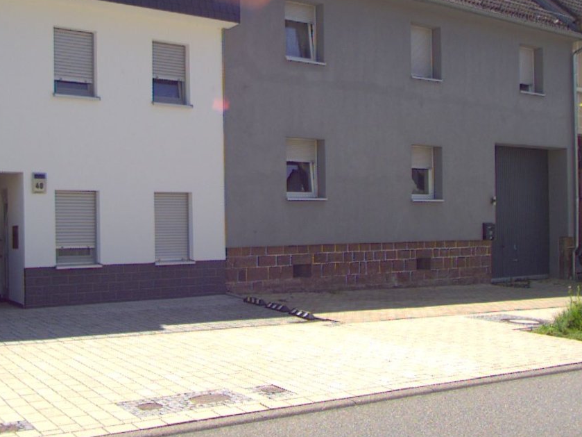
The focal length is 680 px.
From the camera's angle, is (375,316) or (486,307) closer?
(375,316)

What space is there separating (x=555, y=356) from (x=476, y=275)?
10.3m

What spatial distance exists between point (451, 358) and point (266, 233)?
22.5 feet

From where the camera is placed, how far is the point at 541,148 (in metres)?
21.2

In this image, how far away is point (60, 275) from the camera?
1145 cm

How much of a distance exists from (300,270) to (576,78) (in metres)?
11.5

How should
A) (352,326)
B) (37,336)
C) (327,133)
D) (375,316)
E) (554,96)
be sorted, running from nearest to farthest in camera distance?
(37,336)
(352,326)
(375,316)
(327,133)
(554,96)

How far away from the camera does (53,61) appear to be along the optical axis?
38.0ft

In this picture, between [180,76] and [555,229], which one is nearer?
[180,76]

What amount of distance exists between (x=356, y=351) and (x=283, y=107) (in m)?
7.43

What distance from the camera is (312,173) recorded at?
15.3 m

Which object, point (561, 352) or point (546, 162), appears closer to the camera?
point (561, 352)

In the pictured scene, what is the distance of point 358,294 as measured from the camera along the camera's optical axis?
1383cm

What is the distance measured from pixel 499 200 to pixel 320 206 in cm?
700

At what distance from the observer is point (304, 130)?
14870mm

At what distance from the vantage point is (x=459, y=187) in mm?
17979

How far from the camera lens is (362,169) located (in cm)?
1588

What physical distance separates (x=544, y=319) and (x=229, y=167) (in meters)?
6.22

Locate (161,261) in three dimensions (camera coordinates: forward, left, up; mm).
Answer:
(12732, 2461, -781)

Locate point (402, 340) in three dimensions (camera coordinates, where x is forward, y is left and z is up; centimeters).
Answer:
(895, -138, -148)

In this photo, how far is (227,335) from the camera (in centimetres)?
884

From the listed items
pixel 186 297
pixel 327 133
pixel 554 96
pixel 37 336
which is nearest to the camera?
pixel 37 336

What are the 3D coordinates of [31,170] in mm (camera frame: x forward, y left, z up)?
(11096, 4389, 784)
